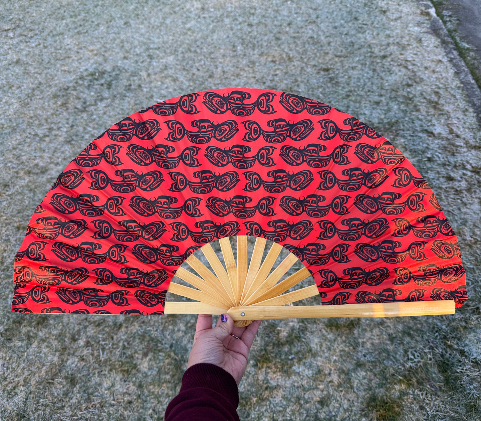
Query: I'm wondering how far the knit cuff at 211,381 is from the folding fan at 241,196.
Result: 10.9 inches
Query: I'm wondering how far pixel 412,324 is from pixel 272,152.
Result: 17.2 inches
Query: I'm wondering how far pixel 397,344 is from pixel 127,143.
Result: 23.8 inches
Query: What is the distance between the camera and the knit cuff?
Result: 24.9 inches
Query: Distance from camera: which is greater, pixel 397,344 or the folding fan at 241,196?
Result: pixel 397,344
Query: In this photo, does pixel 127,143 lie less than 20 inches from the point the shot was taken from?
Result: no
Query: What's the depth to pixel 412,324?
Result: 33.6 inches
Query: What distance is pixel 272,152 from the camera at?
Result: 28.2 inches
